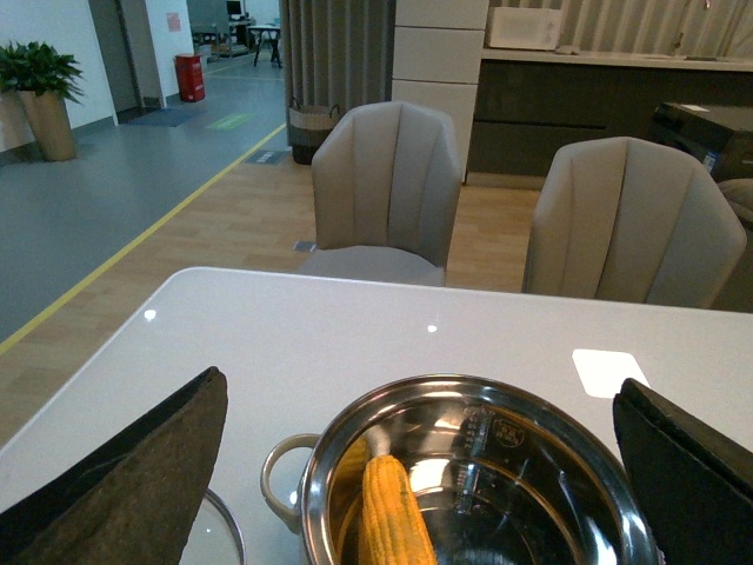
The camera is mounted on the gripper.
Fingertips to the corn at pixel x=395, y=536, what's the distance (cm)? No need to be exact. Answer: Around 24 cm.
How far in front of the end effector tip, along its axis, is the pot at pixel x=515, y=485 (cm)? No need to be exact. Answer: Around 19 cm.
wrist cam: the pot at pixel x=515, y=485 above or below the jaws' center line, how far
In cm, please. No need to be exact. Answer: 28 cm down.
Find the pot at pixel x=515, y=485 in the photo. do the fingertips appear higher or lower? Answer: Higher.
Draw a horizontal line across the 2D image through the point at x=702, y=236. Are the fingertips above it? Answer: No.
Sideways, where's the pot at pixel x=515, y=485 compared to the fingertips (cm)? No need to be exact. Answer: 11 cm right.
